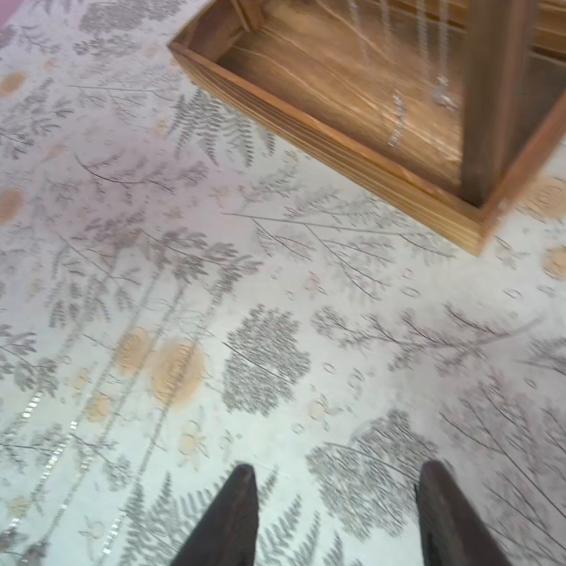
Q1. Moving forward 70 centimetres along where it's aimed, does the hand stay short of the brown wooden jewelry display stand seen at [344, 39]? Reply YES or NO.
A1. NO

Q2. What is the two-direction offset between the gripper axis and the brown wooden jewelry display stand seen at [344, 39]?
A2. right: 0.5 centimetres; up: 10.3 centimetres

